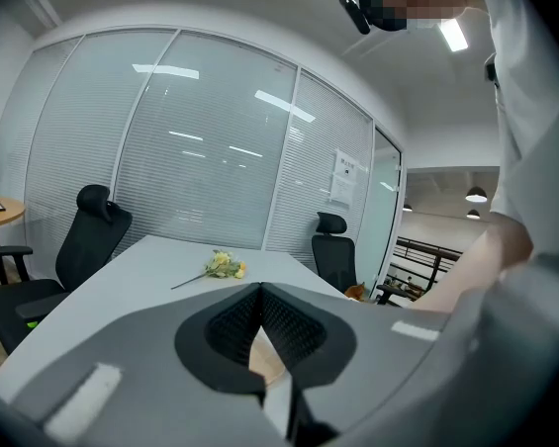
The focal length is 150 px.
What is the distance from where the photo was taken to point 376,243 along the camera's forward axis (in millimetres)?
1962

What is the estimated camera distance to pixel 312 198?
125.8cm

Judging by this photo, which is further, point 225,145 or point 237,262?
point 225,145

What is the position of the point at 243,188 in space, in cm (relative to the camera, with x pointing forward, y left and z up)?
(98.4, 24.4, 24.2)

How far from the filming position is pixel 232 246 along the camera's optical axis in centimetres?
102.8

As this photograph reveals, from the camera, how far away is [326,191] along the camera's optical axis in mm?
1316

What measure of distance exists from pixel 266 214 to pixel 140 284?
2.844ft

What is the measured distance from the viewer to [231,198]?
3.142 feet

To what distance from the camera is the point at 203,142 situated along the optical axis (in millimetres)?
802

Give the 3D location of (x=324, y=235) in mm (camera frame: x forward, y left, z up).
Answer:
(1173, -353, -100)

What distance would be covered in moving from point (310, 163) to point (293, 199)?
1.123 feet

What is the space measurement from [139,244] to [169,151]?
586mm

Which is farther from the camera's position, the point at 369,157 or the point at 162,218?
the point at 369,157

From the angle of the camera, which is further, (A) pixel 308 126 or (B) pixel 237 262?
(A) pixel 308 126

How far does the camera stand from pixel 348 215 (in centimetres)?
151.8

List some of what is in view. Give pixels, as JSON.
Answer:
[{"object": "box", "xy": [261, 353]}]

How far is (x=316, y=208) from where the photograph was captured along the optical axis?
129.4cm

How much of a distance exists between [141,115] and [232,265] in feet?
3.568
